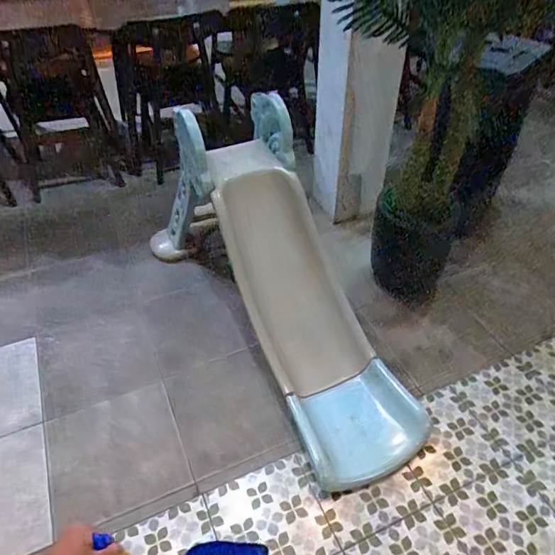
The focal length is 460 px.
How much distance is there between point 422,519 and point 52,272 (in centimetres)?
189.8

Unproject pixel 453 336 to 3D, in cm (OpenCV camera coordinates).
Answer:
(72.7, 24.1, 189.5)

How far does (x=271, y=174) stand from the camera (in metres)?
1.827

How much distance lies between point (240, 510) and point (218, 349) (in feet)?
2.190

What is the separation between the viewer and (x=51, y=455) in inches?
56.75

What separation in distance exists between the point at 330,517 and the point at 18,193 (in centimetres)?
198.2

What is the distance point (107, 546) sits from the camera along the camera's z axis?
59.2cm

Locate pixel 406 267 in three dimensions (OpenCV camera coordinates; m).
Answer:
(0.536, -0.040, 1.911)

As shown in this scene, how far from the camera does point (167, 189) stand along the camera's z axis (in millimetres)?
2165

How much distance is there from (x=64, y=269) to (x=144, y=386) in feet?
2.896

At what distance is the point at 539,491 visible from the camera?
4.423 feet

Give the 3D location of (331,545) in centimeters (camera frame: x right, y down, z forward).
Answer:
(14.6, 72.1, 123.7)

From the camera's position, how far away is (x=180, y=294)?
2.000 m

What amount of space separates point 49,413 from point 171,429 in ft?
1.370

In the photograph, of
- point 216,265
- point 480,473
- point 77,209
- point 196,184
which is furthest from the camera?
point 77,209

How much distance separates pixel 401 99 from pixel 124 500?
6.108ft

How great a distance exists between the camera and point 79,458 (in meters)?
1.444

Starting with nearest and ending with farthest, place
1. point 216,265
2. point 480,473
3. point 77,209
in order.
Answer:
point 480,473
point 216,265
point 77,209

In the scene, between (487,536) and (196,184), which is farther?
(196,184)

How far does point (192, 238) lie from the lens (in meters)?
2.088

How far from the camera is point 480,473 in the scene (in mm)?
1381

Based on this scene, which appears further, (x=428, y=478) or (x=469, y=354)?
(x=469, y=354)

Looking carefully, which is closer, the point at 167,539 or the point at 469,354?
the point at 167,539
